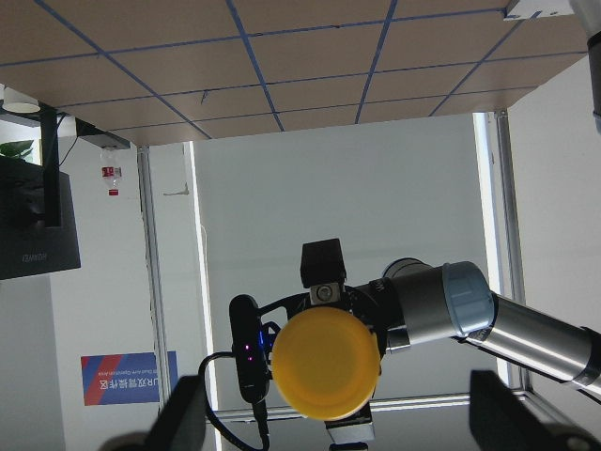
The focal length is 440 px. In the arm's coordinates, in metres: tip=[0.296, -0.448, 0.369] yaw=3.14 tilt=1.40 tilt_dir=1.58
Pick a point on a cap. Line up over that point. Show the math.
Cap: at (326, 365)
Where the gripper would land: above the image
Gap right in the image ~ -0.001 m
Gap up in the image ~ -0.049 m
Image right, in the arm's axes = (cos(yaw), sin(yaw)) = (cos(3.14), sin(3.14)) = (-1.000, 0.002)
Image up, in the arm's axes = (-sin(yaw), cos(yaw)) = (-0.002, -1.000)
Move = gap right * image right + gap up * image up = -0.001 * (-1.000, 0.002) + (-0.049) * (-0.002, -1.000) = (0.001, 0.049) m
Target = tip + move = (0.296, -0.448) + (0.001, 0.049) = (0.297, -0.399) m
Distance to move = sqrt(0.001**2 + 0.049**2) = 0.049 m
Lined up before the move (within 0.02 m)? 0.049 >= 0.02, so no
